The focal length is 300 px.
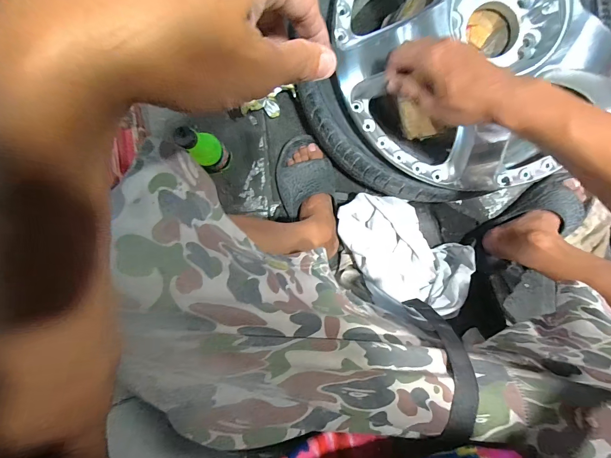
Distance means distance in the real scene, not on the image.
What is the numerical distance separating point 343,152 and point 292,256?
0.243 meters

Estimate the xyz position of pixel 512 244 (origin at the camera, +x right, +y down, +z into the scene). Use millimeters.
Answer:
(391, 28, 563)

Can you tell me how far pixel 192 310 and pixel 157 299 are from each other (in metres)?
0.022

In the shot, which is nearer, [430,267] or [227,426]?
[227,426]

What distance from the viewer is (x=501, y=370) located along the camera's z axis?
0.277m

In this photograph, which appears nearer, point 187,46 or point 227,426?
point 187,46

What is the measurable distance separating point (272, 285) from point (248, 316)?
0.051m

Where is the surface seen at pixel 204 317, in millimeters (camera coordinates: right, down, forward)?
(-68, 59, 199)

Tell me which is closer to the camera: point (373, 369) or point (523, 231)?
point (373, 369)

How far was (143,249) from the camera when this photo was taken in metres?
0.190

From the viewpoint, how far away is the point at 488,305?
66.5 centimetres

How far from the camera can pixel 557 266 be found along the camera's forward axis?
0.497 m

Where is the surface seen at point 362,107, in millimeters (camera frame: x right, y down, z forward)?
(85, -180, 441)

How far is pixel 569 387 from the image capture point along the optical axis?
26.8 cm

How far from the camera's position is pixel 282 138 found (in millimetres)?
635

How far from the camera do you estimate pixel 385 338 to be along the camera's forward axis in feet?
0.904

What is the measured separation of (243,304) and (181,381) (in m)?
0.063

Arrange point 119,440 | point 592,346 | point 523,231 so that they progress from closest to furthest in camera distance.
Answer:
1. point 592,346
2. point 523,231
3. point 119,440

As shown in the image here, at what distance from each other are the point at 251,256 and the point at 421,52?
0.276 metres

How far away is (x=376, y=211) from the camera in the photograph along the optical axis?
575 millimetres

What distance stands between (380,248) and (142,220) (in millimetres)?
436

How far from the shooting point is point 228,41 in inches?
4.50

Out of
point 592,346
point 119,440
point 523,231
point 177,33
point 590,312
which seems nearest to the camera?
point 177,33
